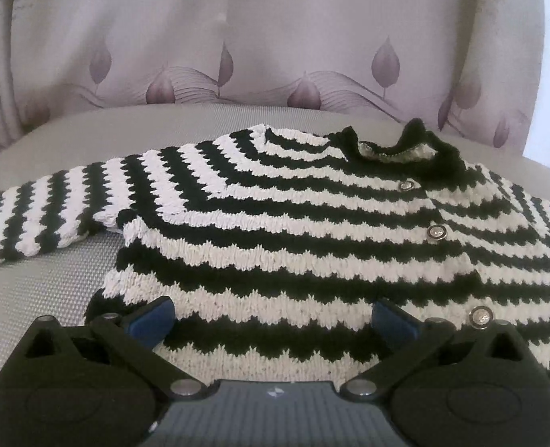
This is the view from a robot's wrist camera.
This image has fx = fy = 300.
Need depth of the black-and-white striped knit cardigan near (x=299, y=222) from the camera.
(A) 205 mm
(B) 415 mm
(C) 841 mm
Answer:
A
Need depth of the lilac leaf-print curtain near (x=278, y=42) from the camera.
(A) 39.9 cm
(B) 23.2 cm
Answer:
A
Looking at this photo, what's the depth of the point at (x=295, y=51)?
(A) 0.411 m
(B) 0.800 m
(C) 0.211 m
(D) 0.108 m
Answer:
A
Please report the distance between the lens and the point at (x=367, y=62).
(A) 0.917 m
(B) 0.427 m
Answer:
B
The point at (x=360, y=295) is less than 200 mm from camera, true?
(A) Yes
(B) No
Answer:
A
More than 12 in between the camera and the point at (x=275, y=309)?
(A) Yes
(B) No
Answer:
B
